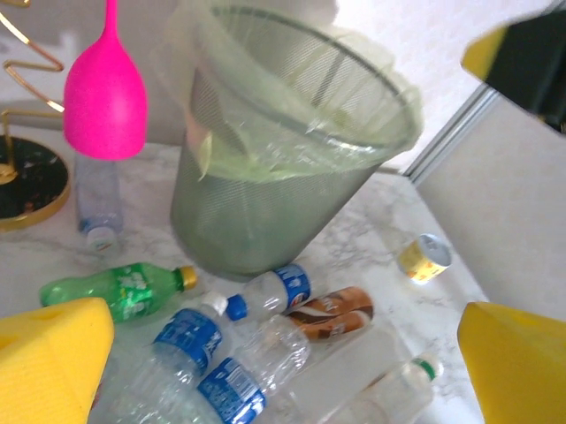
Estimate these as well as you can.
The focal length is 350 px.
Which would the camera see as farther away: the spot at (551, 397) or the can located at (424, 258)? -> The can located at (424, 258)
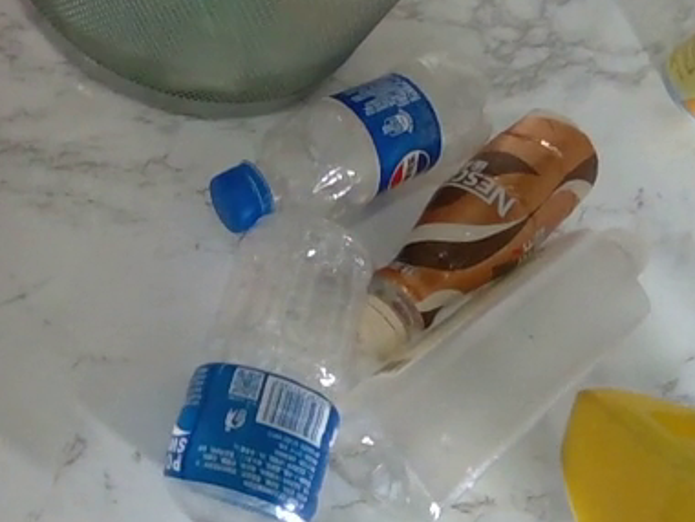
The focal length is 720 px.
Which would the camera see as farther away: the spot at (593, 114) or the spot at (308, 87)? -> The spot at (593, 114)
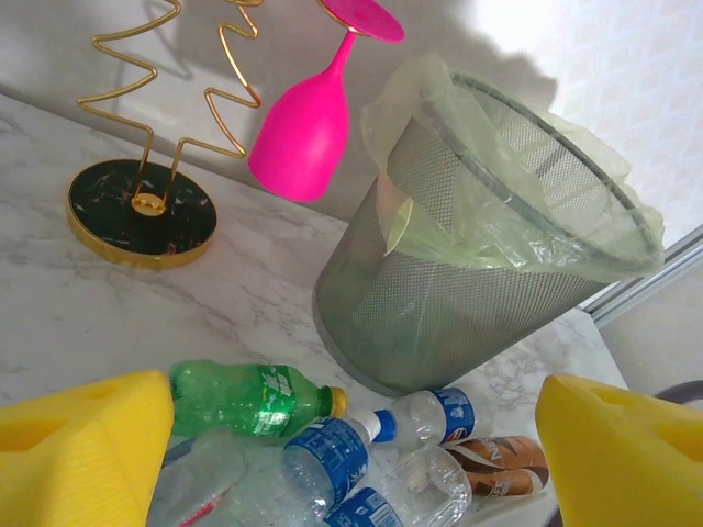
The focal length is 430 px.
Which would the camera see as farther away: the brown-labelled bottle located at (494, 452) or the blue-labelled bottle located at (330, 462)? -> The brown-labelled bottle
